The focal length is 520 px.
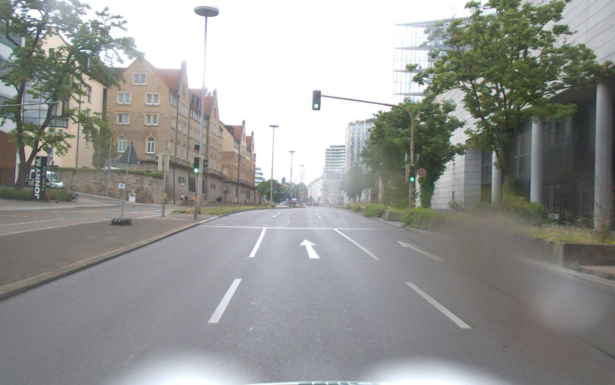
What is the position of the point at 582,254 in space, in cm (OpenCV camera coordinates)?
(533, 123, 1021)

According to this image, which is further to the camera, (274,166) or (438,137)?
(274,166)

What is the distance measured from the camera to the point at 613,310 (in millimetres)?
6872

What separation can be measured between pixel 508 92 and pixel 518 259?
10.4 m

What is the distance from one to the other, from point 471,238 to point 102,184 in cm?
5684

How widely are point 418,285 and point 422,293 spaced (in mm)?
565

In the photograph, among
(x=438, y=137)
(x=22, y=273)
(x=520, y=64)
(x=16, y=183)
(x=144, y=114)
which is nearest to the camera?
(x=22, y=273)

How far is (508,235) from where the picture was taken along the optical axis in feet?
43.1

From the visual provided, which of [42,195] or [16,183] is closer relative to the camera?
[42,195]

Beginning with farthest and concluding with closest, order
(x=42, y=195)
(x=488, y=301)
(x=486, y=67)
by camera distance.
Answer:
(x=42, y=195) > (x=486, y=67) > (x=488, y=301)

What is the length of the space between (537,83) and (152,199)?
193ft

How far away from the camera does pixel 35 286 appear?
7820 millimetres

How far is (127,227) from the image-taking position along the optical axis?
18.0 m

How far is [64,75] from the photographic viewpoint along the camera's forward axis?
41731 mm

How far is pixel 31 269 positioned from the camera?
9.03m

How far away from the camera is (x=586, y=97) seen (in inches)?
1074

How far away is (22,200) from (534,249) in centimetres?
4281

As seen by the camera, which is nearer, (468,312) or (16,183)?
(468,312)

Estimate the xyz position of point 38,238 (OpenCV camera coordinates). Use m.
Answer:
(-7.06, 1.20, 13.33)

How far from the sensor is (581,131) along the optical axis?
2829 centimetres

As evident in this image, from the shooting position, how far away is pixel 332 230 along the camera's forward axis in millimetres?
20783

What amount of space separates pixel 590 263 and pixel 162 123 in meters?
73.1

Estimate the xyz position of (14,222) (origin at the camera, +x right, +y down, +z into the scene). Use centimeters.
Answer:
(-1263, 132, 2190)
